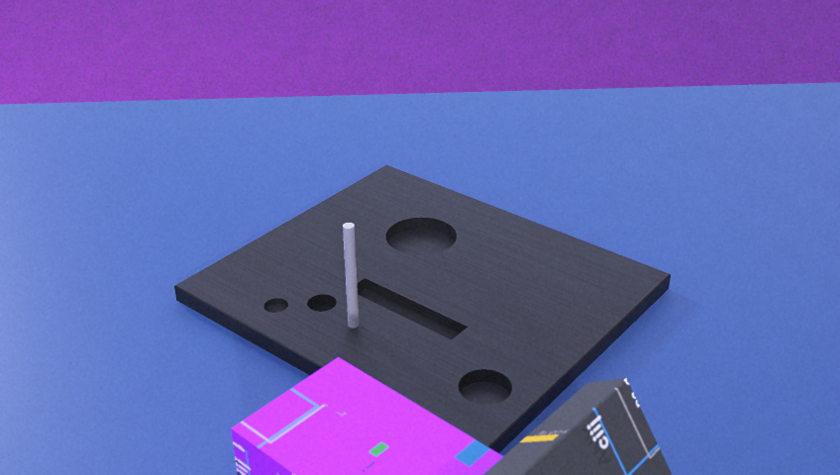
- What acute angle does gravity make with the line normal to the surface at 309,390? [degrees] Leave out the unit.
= 0
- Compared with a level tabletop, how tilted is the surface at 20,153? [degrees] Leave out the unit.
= 0
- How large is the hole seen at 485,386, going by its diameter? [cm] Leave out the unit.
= 2.1
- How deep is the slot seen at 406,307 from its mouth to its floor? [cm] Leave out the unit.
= 0.6
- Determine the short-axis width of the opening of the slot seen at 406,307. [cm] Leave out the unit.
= 1.1
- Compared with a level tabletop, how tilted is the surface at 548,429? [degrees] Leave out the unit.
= 35
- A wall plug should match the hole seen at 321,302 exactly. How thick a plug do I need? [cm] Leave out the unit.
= 1.3
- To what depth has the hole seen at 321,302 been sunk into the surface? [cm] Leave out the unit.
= 0.6
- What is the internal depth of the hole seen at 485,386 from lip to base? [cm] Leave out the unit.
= 0.6
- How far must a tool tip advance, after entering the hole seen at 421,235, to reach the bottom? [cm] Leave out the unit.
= 0.6
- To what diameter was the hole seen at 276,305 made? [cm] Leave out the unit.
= 1.1
